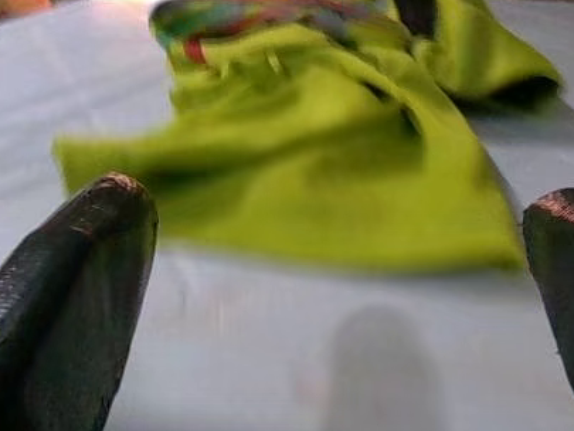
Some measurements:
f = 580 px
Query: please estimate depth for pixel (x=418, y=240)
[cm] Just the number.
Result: 20.9
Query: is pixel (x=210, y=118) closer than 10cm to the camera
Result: no
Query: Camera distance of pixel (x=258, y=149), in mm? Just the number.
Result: 233
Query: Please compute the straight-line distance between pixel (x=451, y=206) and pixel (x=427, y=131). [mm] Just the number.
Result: 43
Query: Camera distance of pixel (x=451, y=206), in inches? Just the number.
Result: 8.6
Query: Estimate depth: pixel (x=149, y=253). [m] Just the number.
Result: 0.101
